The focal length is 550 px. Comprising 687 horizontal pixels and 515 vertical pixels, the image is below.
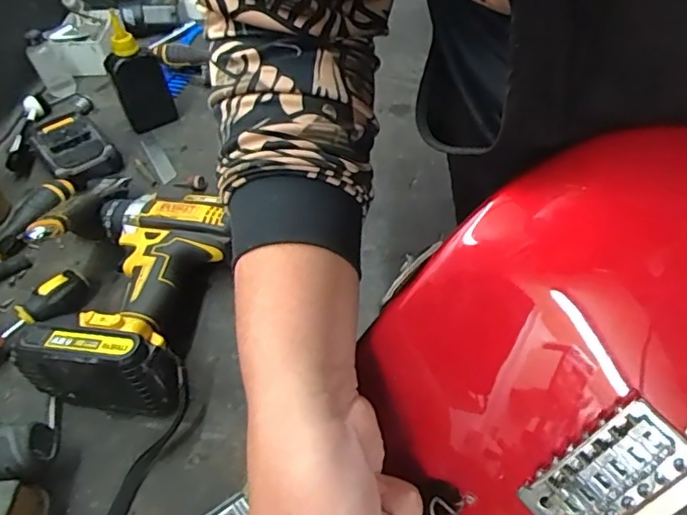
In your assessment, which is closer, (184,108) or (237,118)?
(237,118)

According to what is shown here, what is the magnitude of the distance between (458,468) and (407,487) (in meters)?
0.032

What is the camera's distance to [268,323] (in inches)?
10.50

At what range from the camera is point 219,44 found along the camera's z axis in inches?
12.84

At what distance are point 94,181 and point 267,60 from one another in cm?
39.7

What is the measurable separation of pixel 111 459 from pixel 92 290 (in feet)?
0.579

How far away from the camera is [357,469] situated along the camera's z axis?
25.2 centimetres

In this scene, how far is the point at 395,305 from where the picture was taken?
308 millimetres

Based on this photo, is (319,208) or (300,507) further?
(319,208)

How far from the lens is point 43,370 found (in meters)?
0.430

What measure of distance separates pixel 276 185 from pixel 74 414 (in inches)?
11.61

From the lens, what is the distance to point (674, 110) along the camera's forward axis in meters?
0.245

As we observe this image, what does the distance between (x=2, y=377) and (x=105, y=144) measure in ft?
0.953

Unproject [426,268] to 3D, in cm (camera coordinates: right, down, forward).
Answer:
(4.6, 0.6, 29.7)

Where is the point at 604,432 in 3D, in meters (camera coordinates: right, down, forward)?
(0.125, 0.083, 0.254)

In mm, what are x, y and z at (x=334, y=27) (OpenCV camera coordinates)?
(-5, -129, 309)

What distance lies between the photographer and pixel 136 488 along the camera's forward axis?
417 millimetres

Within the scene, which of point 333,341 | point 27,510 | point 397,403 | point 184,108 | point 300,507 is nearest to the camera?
point 300,507

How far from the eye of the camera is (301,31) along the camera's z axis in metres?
0.305

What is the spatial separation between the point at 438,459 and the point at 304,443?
9.6cm

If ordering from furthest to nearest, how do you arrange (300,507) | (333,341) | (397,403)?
(397,403) > (333,341) > (300,507)

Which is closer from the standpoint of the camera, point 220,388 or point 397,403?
point 397,403

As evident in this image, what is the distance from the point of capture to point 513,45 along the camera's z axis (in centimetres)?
22.2
